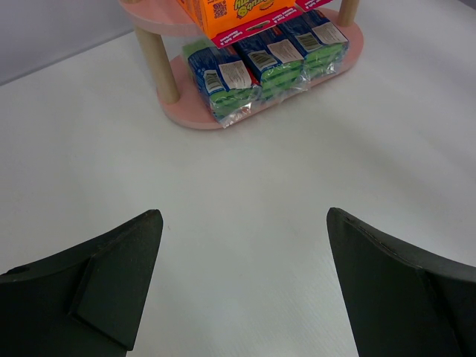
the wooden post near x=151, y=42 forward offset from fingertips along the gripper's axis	275 mm
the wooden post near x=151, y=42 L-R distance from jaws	left: 115 mm
